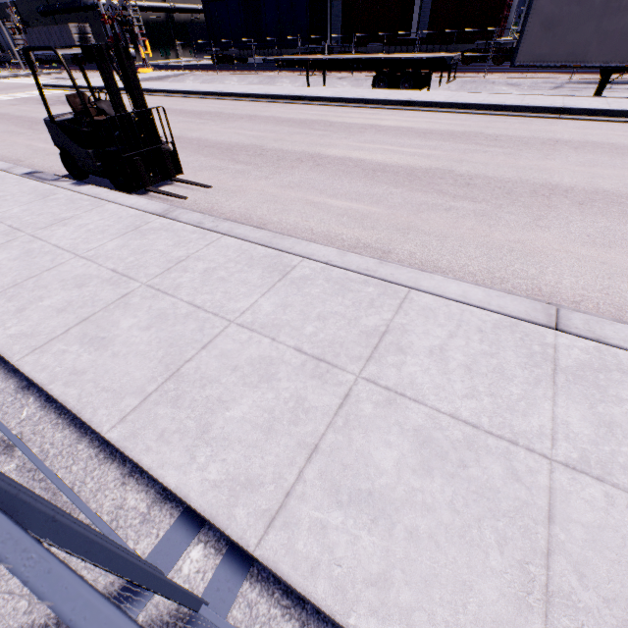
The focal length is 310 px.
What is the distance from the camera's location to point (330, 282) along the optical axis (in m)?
3.28

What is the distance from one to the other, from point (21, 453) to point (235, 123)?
470 inches

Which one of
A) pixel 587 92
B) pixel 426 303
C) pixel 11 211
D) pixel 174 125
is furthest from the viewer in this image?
pixel 587 92

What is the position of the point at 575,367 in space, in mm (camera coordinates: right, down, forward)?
(1965, 402, 2359)

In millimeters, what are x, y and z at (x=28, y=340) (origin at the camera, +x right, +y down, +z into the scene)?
(-2512, 229, 2768)

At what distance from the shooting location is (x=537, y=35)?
1229 cm

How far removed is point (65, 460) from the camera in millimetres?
2096

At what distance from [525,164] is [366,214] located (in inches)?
172

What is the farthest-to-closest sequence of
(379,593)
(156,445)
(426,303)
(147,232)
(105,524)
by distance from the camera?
(147,232) → (426,303) → (156,445) → (105,524) → (379,593)

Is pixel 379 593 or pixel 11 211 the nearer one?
pixel 379 593

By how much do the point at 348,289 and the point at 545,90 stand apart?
2046 centimetres

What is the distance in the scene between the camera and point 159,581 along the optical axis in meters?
1.09

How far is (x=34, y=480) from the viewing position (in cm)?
201

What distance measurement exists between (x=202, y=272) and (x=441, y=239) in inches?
127

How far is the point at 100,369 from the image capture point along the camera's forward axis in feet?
8.17

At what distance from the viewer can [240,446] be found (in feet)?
6.49

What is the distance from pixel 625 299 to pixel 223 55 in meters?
38.2

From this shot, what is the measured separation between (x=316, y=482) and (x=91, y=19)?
208ft

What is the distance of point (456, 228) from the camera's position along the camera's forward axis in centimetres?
466

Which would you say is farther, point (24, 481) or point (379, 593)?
point (24, 481)

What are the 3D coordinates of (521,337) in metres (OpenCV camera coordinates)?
(1.72, 0.19, 2.61)

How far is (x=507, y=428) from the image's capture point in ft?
6.61

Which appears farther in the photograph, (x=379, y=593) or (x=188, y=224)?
(x=188, y=224)
